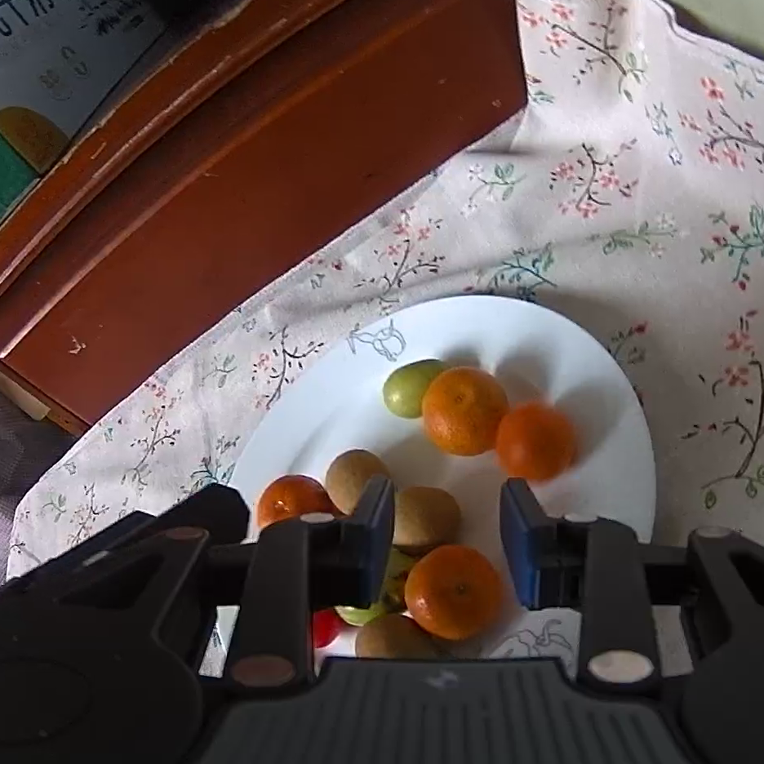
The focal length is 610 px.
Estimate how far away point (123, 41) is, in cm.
40.1
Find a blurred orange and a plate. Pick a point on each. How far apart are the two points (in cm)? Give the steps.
Blurred orange: pixel (535, 442), depth ≈ 20.7 cm
Plate: pixel (317, 438), depth ≈ 28.8 cm
Offset across the image ≈ 9.3 cm
Depth offset = 28.8 − 20.7 = 8.1 cm
Distance = √(offset across the image² + depth offset²) = √(9.3² + 8.1²) = 12.3 cm
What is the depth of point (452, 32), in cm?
29.9
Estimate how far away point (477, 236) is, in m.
0.32
